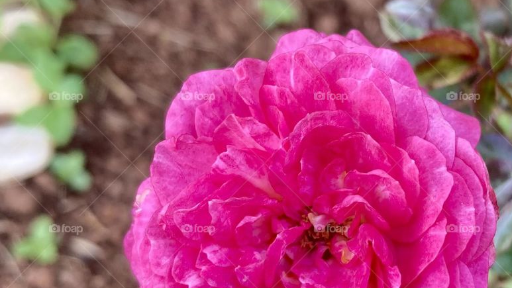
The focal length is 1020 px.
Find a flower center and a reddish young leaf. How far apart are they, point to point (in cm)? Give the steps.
Flower center: pixel (323, 230), depth ≈ 21.2 cm
Reddish young leaf: pixel (443, 44), depth ≈ 23.2 cm
Difference across the image ≈ 5.1 cm
Depth difference = 23.2 - 21.2 = 2.0 cm
Straight-line distance = sqrt(difference across the image^2 + depth difference^2) = sqrt(5.1^2 + 2.0^2) = 5.5 cm
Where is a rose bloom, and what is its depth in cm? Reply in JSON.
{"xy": [313, 233], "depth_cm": 21.5}
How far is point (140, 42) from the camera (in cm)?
34.1
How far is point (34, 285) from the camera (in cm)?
32.4
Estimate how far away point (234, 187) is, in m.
0.202
